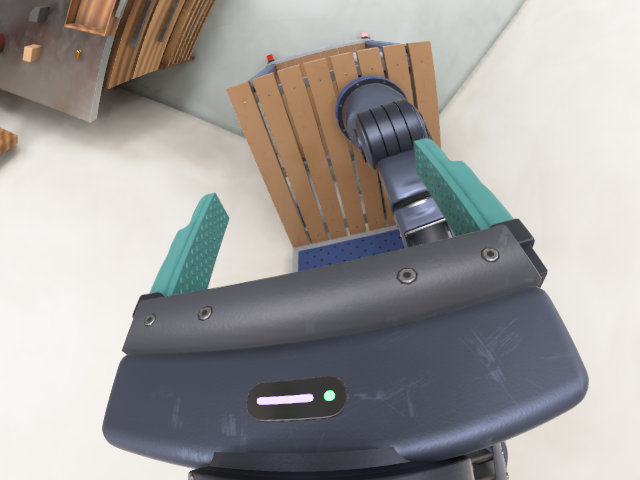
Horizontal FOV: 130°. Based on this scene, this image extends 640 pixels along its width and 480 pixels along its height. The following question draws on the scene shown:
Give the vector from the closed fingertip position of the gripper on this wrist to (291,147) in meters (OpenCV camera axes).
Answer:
(-0.079, -0.233, 0.629)

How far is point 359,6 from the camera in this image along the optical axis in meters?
1.094

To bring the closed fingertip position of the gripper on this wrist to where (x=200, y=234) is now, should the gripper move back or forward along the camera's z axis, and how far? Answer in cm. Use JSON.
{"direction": "back", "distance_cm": 2.2}

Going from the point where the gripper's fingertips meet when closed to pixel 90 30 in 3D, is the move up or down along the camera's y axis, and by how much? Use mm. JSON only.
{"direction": "up", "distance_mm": 539}

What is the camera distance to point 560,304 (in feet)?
1.970

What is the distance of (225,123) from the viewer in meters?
1.502

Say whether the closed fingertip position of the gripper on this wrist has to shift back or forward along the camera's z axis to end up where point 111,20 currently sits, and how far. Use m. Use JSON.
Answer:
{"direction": "forward", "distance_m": 0.289}

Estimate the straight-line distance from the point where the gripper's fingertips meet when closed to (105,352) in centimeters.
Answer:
66.4

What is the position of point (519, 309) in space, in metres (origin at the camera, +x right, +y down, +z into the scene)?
(0.039, 0.014, 0.044)

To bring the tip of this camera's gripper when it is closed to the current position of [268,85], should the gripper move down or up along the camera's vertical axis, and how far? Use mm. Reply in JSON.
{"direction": "up", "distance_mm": 371}

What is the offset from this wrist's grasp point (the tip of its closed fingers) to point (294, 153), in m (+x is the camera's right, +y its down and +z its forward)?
(-0.071, -0.218, 0.642)

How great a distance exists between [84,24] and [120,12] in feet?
0.563

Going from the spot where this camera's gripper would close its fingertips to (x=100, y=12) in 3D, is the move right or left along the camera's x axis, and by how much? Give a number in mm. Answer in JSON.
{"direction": "left", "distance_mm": 613}

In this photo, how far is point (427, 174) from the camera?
0.124 meters

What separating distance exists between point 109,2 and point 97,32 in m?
0.099

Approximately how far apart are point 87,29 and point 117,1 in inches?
4.78

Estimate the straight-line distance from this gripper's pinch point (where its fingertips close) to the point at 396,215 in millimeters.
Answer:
364

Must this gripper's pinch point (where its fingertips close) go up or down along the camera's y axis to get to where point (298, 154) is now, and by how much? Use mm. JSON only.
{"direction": "up", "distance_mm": 216}

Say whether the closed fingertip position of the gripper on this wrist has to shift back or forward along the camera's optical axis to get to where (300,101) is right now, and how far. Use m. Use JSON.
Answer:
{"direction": "forward", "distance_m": 0.540}

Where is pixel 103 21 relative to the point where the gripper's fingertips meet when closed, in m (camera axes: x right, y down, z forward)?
(-0.606, -0.582, 0.303)
